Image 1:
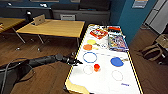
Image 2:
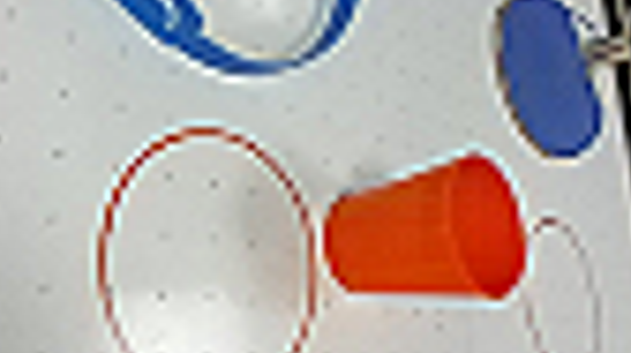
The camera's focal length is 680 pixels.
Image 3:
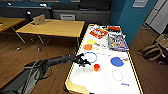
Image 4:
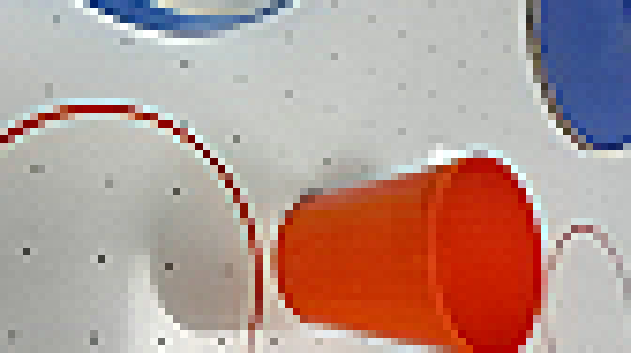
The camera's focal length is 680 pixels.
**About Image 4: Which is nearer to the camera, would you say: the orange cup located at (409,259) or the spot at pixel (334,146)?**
That's the orange cup located at (409,259).

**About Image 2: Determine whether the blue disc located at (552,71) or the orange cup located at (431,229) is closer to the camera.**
The nearer one is the orange cup.

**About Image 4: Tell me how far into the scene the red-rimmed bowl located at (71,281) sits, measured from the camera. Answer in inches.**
It's roughly 8.6 inches from the lens.

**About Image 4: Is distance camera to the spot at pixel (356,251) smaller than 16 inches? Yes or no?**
yes

